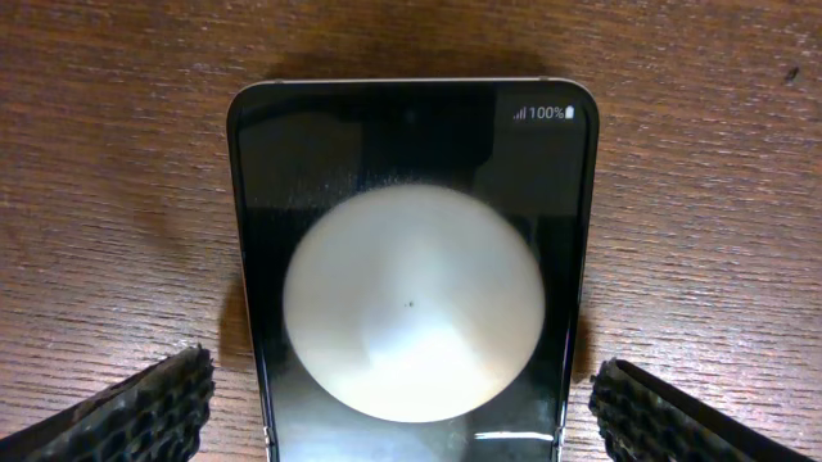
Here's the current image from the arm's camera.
### What's the forward offset of the phone @ (x=483, y=136) from the fingertips along the tool axis?
10 mm

### With depth held fixed, what translation aligns the gripper with the phone @ (x=483, y=136)?
15 mm right, 53 mm up

